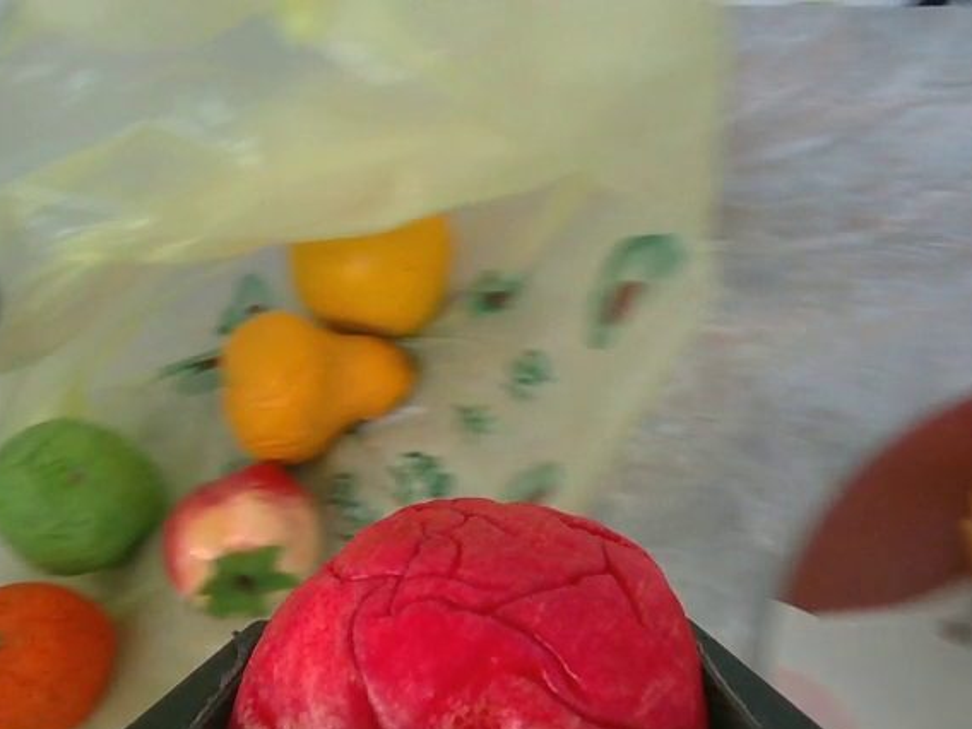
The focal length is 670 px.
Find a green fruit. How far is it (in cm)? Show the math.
Position in the image: (76, 497)
Opposite edges: (13, 437), (130, 554)
Apparent size = √((130 - 13)² + (554 - 437)²) = 165 px
Real size ≈ 6.9 cm
Depth = focal length × real size / apparent size = 670 × 6.9 / 165 = 28.0 cm
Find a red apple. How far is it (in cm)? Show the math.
Position in the image: (242, 534)
Opposite edges: (182, 595), (300, 486)
Apparent size = √((300 - 182)² + (595 - 486)²) = 161 px
Real size ≈ 5.9 cm
Depth = focal length × real size / apparent size = 670 × 5.9 / 161 = 24.6 cm
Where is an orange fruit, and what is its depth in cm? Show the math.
Position in the image: (375, 283)
Opposite edges: (302, 299), (448, 270)
Apparent size = √((448 - 302)² + (299 - 270)²) = 149 px
Real size ≈ 6.9 cm
Depth = focal length × real size / apparent size = 670 × 6.9 / 149 = 31.0 cm
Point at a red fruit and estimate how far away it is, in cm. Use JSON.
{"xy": [486, 663], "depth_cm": 7.0}
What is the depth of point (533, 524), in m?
0.094
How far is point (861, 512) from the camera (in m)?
0.218
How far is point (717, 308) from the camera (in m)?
0.290
